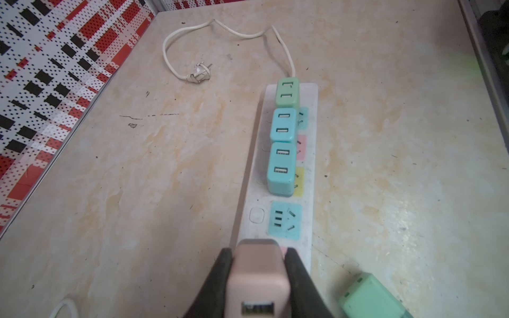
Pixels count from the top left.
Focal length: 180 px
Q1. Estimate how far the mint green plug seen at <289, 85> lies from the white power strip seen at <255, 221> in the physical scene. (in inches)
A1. 5.9 inches

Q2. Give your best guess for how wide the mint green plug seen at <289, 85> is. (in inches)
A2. 1.0 inches

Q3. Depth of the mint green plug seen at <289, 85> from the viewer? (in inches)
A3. 8.3 inches

